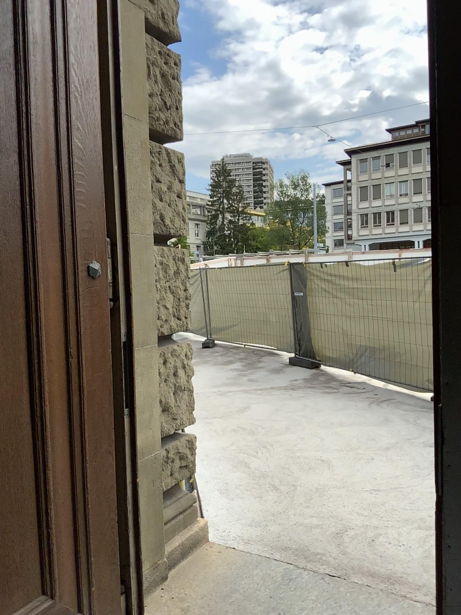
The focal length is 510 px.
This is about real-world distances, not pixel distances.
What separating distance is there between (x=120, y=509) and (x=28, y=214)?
3.68ft

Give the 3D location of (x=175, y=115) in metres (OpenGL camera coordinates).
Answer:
(-0.29, 0.97, -2.61)

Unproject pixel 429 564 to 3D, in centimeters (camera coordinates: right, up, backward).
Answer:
(100, -130, -257)

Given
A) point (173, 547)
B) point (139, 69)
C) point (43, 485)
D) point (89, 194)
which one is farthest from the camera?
point (173, 547)

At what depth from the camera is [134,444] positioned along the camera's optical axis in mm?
2033

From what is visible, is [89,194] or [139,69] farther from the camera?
[139,69]

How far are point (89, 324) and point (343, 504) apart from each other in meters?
2.32

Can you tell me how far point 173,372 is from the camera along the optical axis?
2.64 meters

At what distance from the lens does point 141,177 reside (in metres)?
2.33

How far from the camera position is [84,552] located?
1725mm

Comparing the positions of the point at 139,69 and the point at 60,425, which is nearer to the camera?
the point at 60,425

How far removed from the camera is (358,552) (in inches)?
105

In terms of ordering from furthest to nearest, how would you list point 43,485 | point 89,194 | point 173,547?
point 173,547
point 89,194
point 43,485

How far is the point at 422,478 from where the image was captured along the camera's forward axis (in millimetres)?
3725

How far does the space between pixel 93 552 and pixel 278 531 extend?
1.46 m

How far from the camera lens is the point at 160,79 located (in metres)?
2.57

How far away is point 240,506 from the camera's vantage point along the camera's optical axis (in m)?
3.31

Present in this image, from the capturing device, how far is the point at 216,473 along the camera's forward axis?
395 cm

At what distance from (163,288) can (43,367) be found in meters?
1.01

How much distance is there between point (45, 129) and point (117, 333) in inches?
29.7

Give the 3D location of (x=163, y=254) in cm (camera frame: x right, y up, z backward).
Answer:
(-33, 25, -250)

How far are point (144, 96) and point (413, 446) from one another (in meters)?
3.64

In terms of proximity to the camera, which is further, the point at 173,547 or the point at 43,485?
the point at 173,547
